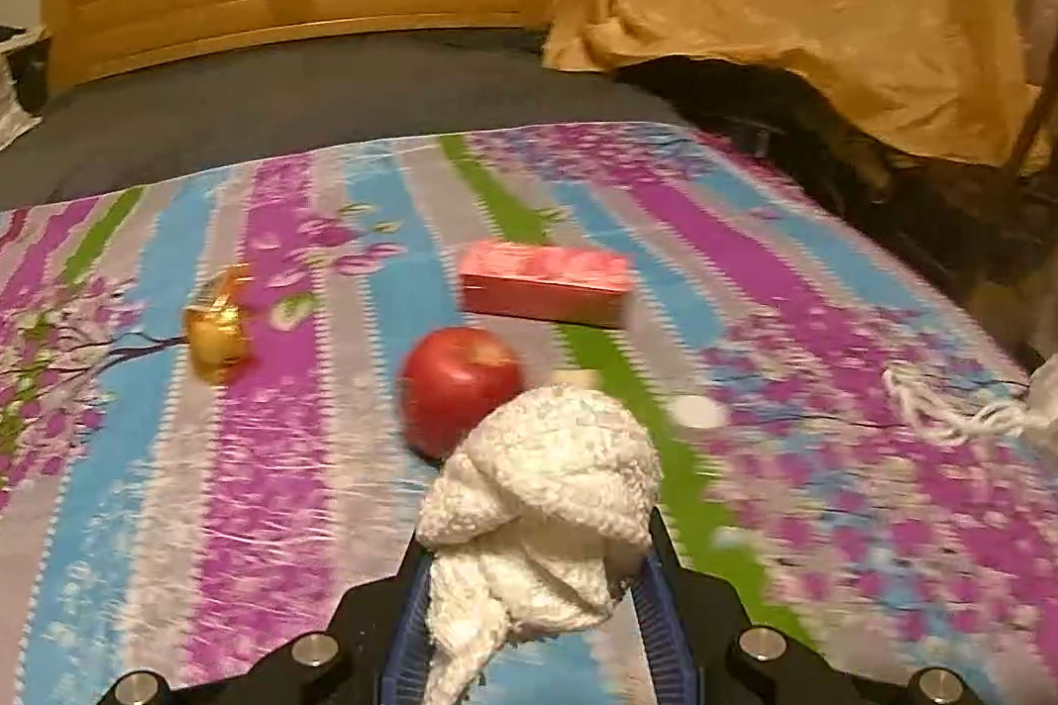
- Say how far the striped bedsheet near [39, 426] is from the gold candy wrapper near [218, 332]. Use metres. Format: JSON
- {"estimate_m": 0.168}
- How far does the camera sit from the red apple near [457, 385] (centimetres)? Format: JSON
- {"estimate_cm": 34.1}
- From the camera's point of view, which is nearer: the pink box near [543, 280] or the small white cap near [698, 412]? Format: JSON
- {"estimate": "small white cap"}
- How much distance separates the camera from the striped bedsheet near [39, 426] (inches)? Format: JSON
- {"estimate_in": 13.3}
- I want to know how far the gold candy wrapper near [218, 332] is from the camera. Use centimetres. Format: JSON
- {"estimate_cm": 39.7}
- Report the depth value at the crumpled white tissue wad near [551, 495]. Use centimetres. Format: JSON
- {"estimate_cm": 9.6}
